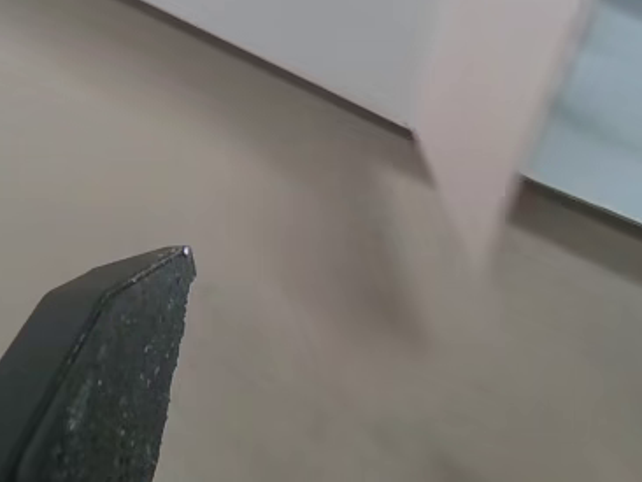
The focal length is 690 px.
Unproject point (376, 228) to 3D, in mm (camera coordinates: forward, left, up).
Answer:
(206, -17, 4)

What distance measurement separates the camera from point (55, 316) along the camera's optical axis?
0.075 metres

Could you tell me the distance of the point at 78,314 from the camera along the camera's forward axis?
7.4cm

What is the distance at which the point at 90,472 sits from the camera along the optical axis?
6.9 centimetres

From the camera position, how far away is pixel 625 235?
0.198 metres

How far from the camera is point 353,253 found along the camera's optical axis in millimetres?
201

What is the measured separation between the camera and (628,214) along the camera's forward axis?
0.197 metres

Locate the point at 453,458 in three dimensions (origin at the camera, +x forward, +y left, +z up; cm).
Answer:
(15.7, -3.0, -4.9)

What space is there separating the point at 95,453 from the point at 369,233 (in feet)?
0.464

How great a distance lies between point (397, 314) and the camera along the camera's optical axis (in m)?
0.186

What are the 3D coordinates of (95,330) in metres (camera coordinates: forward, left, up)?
(0.073, 0.022, -0.009)

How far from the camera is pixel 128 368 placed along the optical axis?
3.14 inches

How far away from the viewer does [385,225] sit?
0.207 meters

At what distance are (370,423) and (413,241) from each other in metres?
0.059
